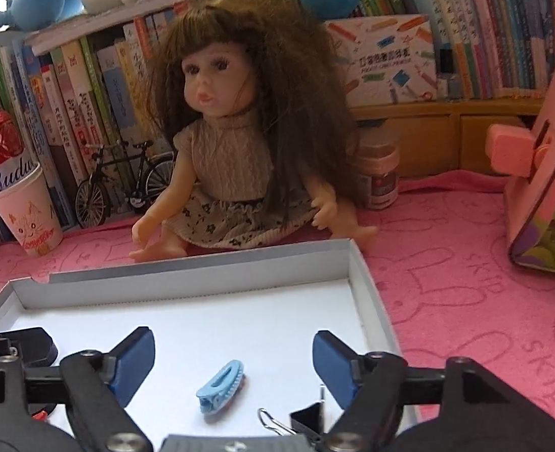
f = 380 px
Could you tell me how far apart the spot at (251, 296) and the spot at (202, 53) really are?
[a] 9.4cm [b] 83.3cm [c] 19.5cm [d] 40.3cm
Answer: c
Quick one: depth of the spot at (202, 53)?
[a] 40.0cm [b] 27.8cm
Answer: b
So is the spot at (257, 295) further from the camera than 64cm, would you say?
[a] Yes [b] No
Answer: b
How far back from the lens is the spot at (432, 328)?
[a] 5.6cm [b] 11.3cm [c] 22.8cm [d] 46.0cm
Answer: c
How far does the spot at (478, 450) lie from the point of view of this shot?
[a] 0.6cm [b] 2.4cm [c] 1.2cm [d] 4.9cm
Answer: d
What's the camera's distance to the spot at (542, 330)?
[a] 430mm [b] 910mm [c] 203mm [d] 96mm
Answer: c
